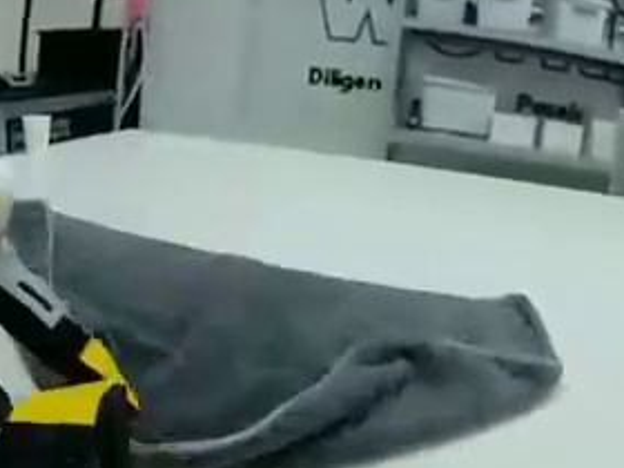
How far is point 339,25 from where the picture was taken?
8.717ft

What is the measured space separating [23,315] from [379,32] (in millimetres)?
2743

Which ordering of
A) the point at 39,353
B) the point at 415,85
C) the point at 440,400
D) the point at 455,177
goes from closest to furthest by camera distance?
1. the point at 39,353
2. the point at 440,400
3. the point at 455,177
4. the point at 415,85

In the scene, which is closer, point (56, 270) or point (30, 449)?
point (30, 449)

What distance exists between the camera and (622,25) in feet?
7.251

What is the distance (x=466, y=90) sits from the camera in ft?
7.365

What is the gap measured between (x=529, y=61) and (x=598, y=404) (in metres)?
2.643

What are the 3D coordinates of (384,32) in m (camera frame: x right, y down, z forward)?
(0.415, -1.200, 2.607)

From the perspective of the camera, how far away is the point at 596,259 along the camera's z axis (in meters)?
0.620

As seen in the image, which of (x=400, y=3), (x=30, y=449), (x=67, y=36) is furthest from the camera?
(x=67, y=36)

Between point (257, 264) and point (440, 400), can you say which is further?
point (257, 264)

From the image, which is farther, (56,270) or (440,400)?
(56,270)

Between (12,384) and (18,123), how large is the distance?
2.357 m

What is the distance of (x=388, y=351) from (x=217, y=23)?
2.815 meters

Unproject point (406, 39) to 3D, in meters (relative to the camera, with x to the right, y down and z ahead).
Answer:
(0.542, -1.145, 2.566)

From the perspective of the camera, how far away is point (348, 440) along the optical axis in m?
0.276

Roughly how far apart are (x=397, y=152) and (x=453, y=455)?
2.555 meters

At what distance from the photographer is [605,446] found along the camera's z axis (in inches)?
10.35

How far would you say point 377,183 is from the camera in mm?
963

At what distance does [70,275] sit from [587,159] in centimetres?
240.8

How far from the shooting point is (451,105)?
2294mm

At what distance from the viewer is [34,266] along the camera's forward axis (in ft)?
1.464

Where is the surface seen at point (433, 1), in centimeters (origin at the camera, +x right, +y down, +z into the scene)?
(58.8, -116.1, 209.4)
